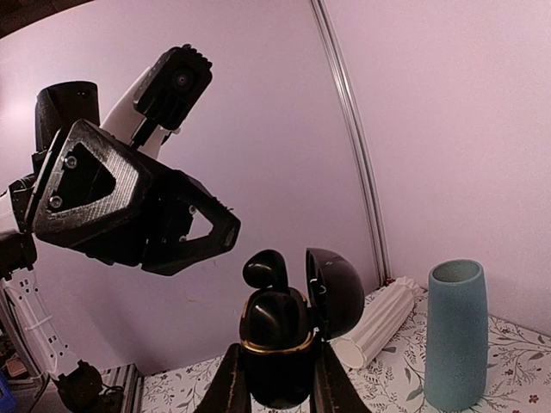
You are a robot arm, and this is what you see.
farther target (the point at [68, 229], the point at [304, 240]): the point at [304, 240]
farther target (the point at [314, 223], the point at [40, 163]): the point at [314, 223]
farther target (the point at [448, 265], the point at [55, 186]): the point at [448, 265]
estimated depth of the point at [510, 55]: 30.7cm
